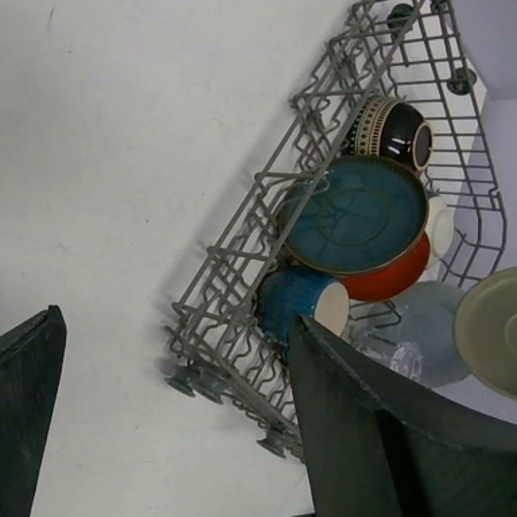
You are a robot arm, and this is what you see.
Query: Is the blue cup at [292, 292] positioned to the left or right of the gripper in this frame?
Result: right
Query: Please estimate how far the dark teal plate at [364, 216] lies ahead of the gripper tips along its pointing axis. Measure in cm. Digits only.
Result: 27.6
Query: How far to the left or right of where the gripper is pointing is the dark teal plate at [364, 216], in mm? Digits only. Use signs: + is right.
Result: 164
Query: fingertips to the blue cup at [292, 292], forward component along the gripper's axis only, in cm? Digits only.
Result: 21.2
